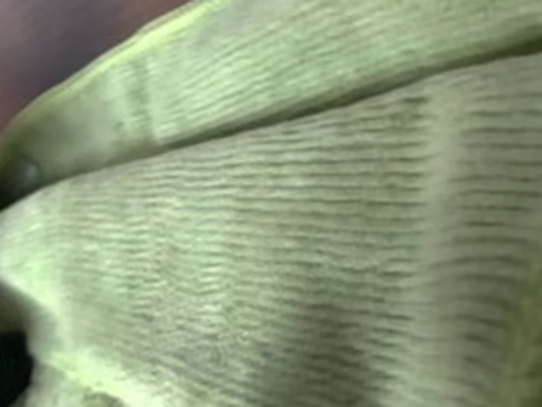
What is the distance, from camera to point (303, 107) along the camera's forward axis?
136 mm

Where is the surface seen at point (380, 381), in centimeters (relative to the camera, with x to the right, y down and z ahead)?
(1.5, 2.4, 9.4)

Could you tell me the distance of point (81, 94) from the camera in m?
0.225

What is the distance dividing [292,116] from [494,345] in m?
0.071

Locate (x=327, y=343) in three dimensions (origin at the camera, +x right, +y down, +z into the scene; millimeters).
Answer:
(8, 21, 104)

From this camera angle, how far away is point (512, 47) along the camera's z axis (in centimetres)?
10.0

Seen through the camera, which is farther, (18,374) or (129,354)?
(18,374)

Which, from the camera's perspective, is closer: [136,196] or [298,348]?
[298,348]

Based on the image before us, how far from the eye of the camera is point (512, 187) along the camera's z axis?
84 mm

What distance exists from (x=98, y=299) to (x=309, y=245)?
73mm

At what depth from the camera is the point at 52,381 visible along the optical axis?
0.737ft

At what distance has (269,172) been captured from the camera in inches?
4.88

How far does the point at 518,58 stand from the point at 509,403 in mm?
44

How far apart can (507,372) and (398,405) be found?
18 millimetres

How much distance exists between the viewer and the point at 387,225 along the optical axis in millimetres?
99

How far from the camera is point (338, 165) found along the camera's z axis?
0.111 metres

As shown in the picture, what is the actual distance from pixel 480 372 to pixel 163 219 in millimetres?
84

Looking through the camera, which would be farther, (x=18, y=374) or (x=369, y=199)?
(x=18, y=374)

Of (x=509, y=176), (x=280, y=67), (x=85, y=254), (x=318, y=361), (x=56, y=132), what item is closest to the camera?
(x=509, y=176)

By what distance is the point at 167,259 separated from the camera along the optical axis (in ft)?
0.473

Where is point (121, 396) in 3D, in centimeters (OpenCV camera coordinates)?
(-3.5, 4.5, 16.5)

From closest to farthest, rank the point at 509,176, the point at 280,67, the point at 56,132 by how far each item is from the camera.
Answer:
the point at 509,176, the point at 280,67, the point at 56,132
